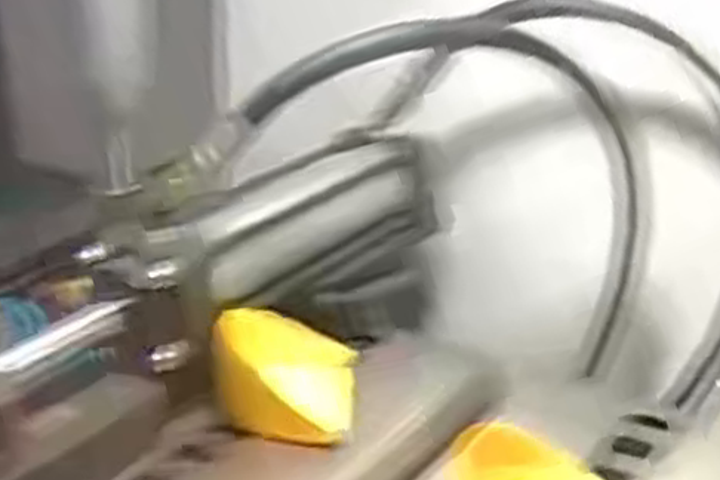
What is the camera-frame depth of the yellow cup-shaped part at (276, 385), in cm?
69.5
